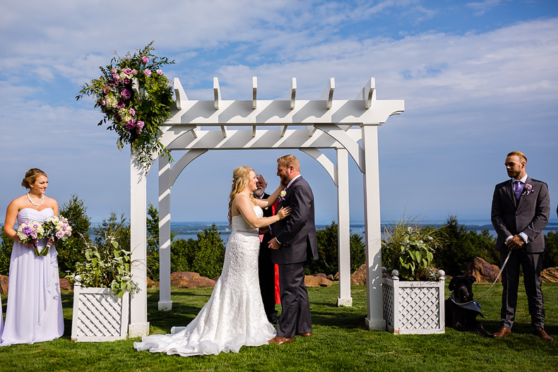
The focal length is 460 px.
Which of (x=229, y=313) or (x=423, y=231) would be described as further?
(x=423, y=231)

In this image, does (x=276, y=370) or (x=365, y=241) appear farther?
(x=365, y=241)

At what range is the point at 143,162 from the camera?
5.65 metres

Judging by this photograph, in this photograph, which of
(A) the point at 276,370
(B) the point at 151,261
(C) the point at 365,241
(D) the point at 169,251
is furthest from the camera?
(B) the point at 151,261

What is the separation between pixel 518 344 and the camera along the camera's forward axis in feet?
16.3

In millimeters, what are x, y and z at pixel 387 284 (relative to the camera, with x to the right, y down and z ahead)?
(1364, 1244, 5785)

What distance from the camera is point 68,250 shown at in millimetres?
10633

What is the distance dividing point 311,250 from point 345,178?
2.77 meters

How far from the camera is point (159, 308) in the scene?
7.59m

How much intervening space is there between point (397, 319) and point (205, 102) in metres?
3.56

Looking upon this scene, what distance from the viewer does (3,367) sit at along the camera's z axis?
4.34 metres

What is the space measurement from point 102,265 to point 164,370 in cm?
172

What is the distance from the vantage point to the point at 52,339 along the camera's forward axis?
5.36 meters

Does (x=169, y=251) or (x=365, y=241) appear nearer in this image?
(x=365, y=241)

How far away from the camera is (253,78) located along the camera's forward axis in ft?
18.0

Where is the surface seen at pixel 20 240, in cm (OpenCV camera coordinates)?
(-294, 62, 523)

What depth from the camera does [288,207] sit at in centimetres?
517

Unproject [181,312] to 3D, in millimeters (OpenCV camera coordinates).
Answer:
(-1564, 2022, 7355)

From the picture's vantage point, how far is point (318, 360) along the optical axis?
450cm

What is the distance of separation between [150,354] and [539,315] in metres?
4.34

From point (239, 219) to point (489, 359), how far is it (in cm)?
292

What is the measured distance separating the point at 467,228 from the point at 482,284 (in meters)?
2.59

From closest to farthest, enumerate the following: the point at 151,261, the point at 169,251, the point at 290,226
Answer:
the point at 290,226
the point at 169,251
the point at 151,261
